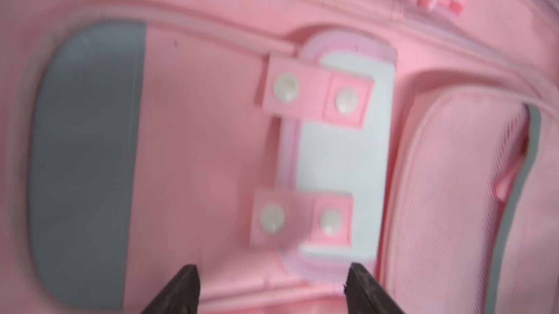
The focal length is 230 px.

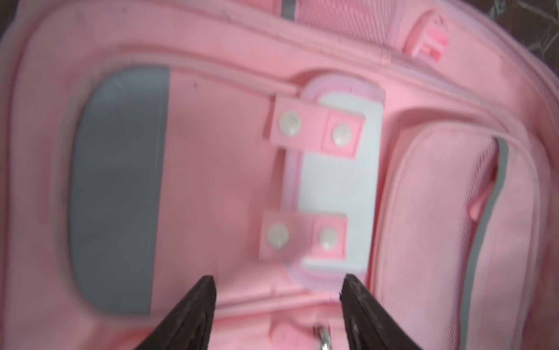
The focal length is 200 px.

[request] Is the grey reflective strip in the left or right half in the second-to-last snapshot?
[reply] left
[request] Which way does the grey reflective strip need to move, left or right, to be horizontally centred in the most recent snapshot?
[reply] right
